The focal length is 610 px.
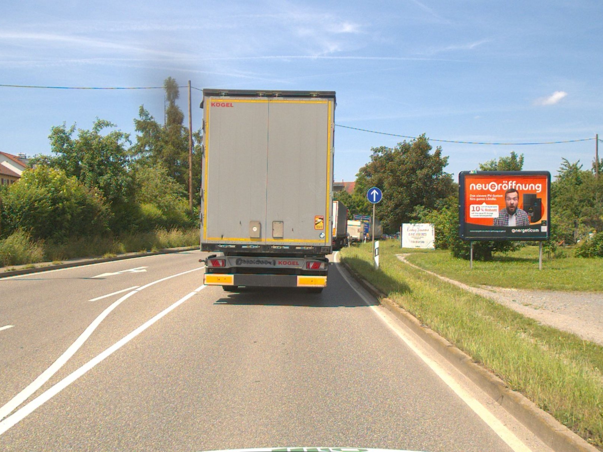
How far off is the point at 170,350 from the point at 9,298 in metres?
6.28

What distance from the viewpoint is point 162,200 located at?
38.7 meters

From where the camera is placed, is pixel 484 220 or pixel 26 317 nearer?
pixel 26 317

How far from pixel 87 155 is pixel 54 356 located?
2368 cm

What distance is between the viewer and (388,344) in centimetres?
803

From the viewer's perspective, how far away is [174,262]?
2424 cm

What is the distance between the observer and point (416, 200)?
163 feet

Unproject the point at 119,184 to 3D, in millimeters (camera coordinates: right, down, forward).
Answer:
(-8990, -1947, 29849)

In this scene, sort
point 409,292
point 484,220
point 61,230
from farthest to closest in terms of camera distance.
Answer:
point 484,220, point 61,230, point 409,292

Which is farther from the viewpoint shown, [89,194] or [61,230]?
[89,194]

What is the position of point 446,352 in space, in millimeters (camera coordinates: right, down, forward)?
(1727, 1431, 7284)

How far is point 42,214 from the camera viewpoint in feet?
71.4

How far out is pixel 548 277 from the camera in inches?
895

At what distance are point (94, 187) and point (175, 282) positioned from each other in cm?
1465

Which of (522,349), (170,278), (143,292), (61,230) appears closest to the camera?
(522,349)

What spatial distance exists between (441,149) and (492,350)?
142 ft

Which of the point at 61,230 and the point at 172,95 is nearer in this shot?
the point at 61,230

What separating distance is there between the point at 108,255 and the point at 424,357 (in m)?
18.8

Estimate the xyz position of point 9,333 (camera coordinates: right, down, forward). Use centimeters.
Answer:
(-403, 142, 833)

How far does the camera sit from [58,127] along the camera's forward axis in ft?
96.6

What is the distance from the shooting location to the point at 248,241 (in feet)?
37.8

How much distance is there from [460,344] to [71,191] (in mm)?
19943

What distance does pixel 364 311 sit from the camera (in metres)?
11.3
